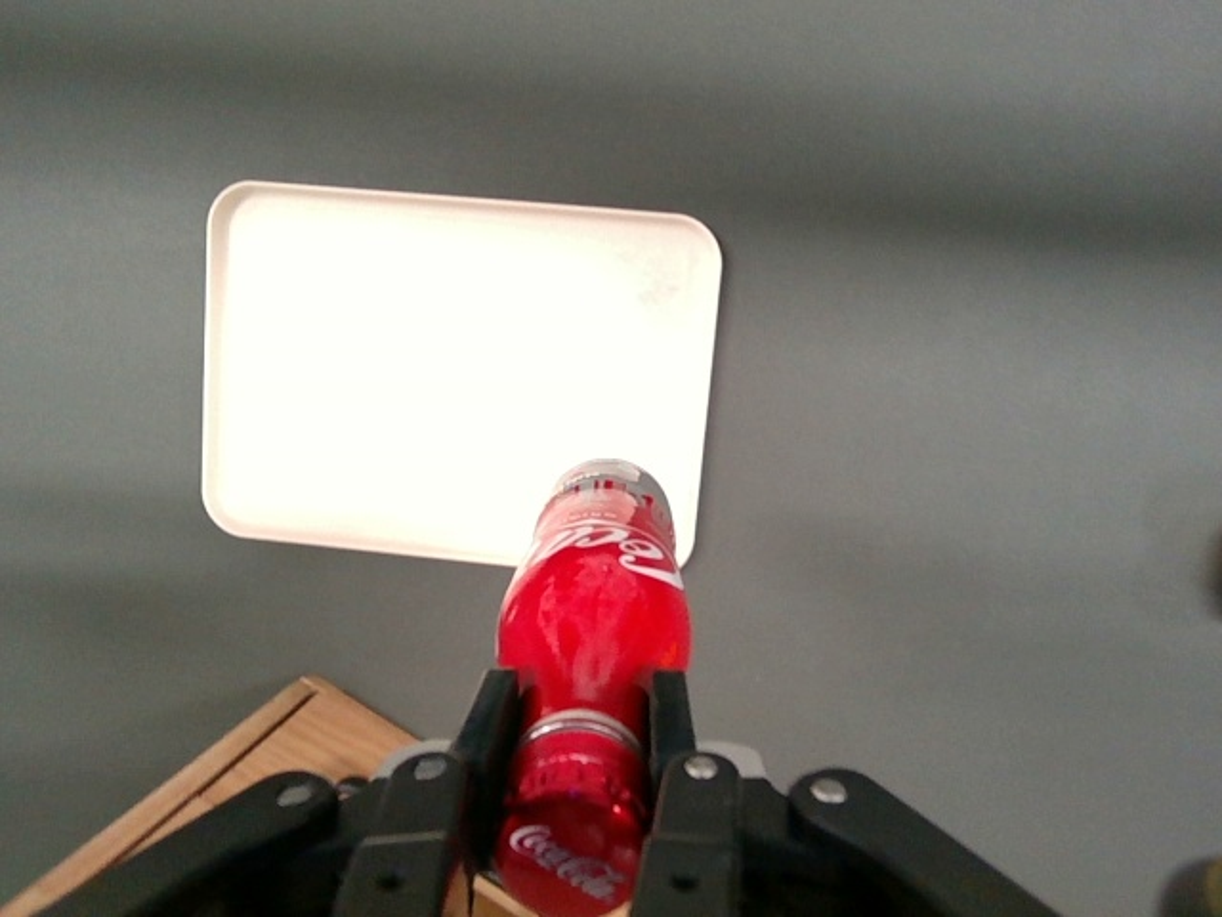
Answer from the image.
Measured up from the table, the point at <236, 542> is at 0 millimeters.
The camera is 552 millimeters above the table.
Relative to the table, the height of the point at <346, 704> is 15 millimeters.
